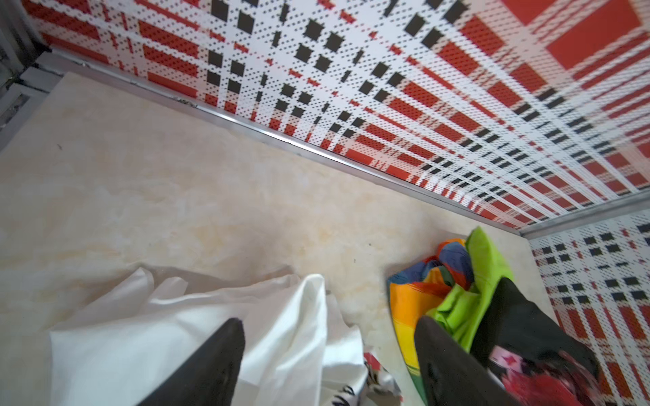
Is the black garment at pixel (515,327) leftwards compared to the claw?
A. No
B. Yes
A
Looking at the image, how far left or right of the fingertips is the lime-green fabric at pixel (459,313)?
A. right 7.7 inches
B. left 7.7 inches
A
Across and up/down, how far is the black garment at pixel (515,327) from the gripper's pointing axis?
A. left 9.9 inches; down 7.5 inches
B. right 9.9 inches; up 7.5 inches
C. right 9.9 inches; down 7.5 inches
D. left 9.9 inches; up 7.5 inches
C
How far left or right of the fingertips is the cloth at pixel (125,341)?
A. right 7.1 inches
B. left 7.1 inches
B
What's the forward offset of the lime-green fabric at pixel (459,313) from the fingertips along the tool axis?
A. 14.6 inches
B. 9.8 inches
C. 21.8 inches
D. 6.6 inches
D
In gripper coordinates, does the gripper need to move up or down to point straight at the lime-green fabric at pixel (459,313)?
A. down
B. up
A
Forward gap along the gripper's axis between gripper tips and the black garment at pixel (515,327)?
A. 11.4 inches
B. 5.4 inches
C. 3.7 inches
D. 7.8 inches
B
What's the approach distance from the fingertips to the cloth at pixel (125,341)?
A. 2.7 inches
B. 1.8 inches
A
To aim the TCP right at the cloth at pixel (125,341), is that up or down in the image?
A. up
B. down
B
